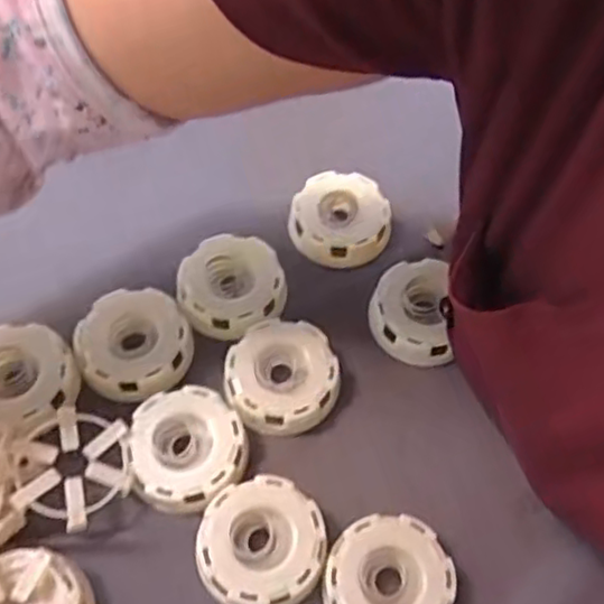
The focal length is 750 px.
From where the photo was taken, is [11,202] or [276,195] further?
[276,195]

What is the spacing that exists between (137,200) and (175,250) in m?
0.051

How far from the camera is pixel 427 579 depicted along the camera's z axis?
1.234 ft

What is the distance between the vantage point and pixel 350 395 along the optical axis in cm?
44.6

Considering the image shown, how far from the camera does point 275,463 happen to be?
42.6 centimetres

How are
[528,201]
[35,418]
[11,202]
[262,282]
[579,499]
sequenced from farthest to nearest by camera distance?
[262,282] > [35,418] > [11,202] > [579,499] > [528,201]

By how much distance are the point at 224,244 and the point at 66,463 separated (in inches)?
6.38

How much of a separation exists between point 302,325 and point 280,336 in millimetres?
15

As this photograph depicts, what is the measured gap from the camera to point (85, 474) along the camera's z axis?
1.303 ft

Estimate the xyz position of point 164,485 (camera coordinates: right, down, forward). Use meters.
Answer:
(-0.073, 0.097, 0.400)

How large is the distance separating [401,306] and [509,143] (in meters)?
0.179

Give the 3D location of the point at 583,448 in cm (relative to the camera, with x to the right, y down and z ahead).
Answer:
(12.3, 6.4, 32.4)

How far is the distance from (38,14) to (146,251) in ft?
0.741

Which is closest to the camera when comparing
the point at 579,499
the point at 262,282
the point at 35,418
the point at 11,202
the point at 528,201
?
the point at 528,201

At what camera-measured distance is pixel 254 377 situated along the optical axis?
17.06 inches

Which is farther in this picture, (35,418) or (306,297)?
(306,297)

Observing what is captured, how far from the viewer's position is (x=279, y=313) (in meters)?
0.461

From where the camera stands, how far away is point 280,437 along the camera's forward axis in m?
0.432

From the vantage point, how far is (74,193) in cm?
45.6

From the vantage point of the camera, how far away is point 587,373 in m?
0.306

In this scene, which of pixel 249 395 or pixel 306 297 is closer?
pixel 249 395

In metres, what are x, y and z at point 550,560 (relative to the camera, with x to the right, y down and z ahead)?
(0.133, 0.138, 0.397)

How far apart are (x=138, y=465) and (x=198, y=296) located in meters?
0.109
